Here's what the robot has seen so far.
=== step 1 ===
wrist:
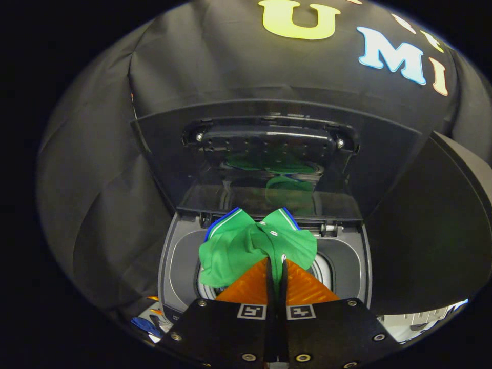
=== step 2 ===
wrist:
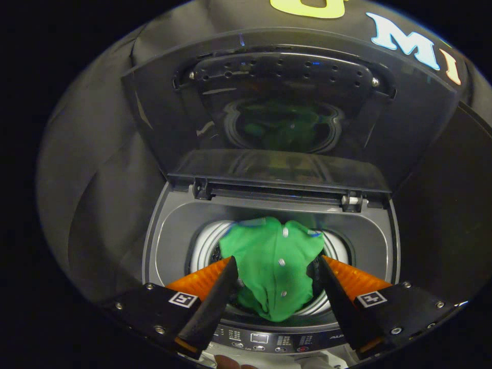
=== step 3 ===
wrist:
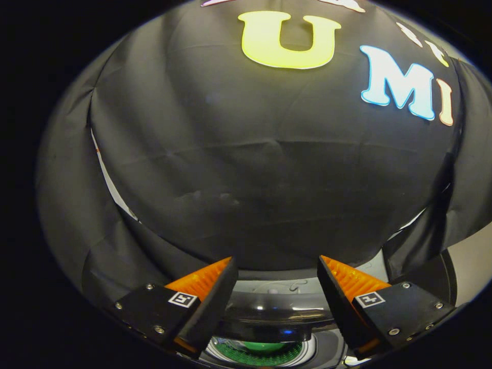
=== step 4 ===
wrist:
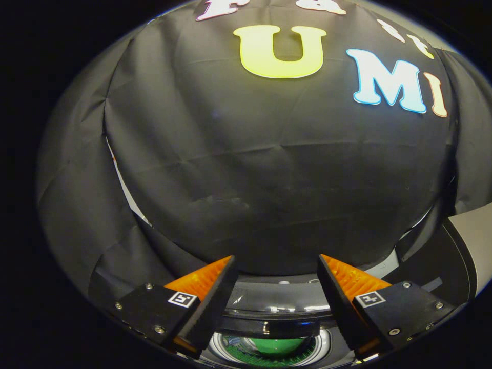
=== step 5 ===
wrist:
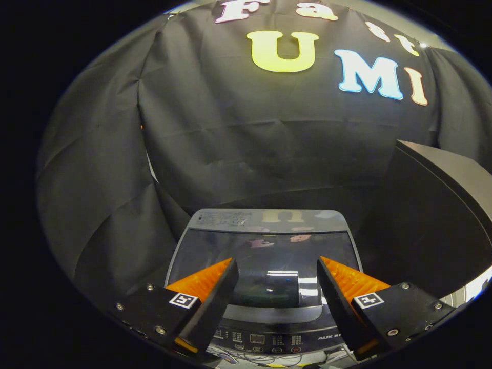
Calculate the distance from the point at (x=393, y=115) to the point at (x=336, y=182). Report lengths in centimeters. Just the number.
39.5
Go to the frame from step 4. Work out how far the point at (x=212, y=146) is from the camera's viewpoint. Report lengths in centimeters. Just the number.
51.6
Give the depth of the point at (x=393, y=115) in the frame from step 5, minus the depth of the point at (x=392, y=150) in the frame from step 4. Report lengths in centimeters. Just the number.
-5.9
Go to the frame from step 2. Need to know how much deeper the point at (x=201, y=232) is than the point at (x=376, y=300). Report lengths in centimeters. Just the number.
22.8
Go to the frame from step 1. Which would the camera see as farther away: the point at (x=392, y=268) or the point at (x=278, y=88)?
point at (x=278, y=88)
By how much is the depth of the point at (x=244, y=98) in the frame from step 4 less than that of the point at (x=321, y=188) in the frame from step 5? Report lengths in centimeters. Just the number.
11.9
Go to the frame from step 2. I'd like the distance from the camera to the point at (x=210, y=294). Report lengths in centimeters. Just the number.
8.4
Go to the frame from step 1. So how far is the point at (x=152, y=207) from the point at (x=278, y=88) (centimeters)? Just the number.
73.5
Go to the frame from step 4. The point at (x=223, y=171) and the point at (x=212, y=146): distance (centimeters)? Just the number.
10.8
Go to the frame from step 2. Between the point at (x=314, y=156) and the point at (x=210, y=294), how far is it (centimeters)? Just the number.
18.3
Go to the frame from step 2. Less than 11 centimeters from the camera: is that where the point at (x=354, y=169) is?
No.
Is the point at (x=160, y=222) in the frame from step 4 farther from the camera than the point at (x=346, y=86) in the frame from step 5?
Yes.
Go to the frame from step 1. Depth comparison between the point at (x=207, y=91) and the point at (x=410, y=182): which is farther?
point at (x=207, y=91)
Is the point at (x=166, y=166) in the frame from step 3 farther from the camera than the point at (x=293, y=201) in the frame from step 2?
Yes.
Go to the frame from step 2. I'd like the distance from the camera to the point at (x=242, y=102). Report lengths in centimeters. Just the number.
14.5
